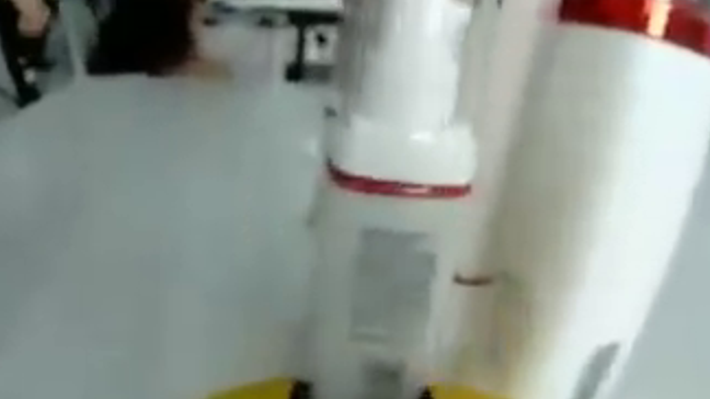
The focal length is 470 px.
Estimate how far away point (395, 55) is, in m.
0.076
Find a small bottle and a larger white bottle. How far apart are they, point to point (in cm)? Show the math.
Small bottle: at (399, 143), depth ≈ 7.9 cm
Larger white bottle: at (630, 77), depth ≈ 8.6 cm
Offset in the image plane ≈ 5.2 cm
Depth offset = 8.6 − 7.9 = 0.7 cm
Distance = √(offset in the image plane² + depth offset²) = √(5.2² + 0.7²) = 5.2 cm
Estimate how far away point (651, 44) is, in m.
0.082
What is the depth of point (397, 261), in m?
0.087
